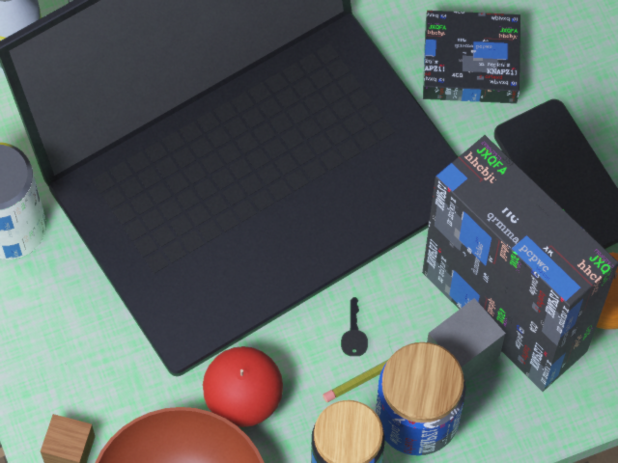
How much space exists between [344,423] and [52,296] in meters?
0.339

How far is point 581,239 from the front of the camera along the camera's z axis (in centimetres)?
183.4

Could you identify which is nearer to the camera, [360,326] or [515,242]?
[515,242]

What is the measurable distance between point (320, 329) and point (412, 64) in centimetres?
28.4

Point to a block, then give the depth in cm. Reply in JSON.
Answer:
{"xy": [67, 441], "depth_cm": 195.5}

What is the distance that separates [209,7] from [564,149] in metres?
0.360

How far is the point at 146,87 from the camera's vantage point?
2052 mm

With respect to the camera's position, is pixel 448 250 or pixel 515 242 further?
pixel 448 250

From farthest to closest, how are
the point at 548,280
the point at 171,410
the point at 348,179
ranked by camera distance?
the point at 348,179 → the point at 171,410 → the point at 548,280

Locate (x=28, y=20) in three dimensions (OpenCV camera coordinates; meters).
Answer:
(-0.254, -0.191, 2.033)

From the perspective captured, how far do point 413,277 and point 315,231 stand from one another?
99mm

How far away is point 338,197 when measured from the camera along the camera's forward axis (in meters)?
2.072

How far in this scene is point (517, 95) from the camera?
2.107 m

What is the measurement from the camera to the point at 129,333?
80.00 inches

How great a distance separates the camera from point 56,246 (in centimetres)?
206.4

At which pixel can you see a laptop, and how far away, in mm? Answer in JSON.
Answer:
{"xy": [222, 154], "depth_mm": 2087}

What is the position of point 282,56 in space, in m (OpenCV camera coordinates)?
(-0.025, -0.166, 2.128)

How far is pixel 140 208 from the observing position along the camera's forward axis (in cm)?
206.5

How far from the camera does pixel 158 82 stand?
6.750ft
